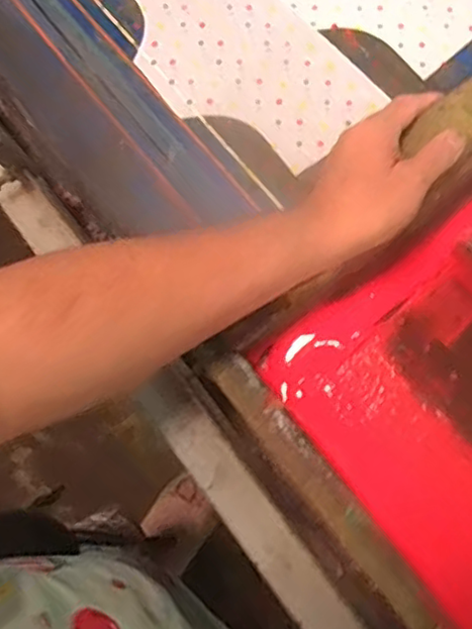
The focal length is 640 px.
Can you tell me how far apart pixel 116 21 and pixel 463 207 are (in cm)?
38.9

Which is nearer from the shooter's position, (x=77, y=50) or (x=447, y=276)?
(x=447, y=276)

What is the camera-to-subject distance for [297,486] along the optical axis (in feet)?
1.53

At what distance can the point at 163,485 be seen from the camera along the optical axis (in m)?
1.51

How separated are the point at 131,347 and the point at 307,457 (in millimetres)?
156

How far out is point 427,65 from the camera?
0.56m

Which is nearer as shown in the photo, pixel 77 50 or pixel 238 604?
pixel 77 50

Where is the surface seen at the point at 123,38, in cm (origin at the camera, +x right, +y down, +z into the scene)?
(-11.2, -27.5, 61.1)

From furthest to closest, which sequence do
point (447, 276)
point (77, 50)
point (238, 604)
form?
point (238, 604) > point (77, 50) > point (447, 276)

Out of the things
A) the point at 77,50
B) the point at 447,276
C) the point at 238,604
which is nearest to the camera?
the point at 447,276

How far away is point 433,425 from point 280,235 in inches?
8.04

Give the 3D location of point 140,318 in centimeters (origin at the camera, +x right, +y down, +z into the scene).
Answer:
(-5.4, -0.1, 39.1)

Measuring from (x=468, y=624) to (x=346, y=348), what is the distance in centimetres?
20.7

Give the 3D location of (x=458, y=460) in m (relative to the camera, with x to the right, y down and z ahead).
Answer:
(0.171, 0.109, 0.500)

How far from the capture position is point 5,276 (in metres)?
0.38

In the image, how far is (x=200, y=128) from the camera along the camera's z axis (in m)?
0.58

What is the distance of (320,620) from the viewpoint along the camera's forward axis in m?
0.49

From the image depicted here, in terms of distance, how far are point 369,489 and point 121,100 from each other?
406mm

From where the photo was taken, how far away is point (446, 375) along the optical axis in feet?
1.66

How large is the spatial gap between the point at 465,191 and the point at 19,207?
406 millimetres

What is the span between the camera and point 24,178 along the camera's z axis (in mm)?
576

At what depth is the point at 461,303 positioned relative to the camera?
51.2 centimetres
